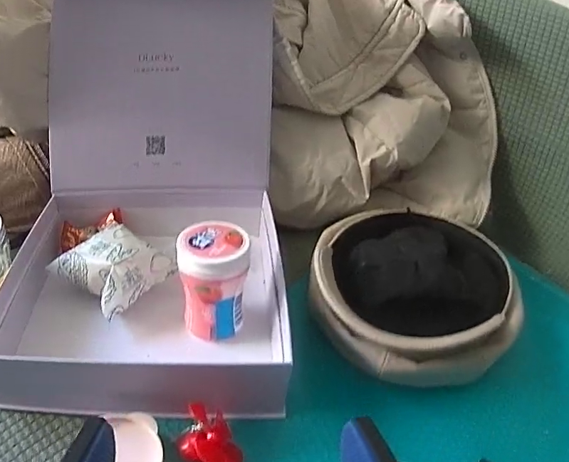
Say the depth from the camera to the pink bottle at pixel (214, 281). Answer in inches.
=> Looks like 11.7 inches.
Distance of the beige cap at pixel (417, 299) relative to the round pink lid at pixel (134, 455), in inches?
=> They're about 9.1 inches apart.
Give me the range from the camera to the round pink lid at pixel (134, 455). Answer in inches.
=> I'd estimate 9.0 inches.
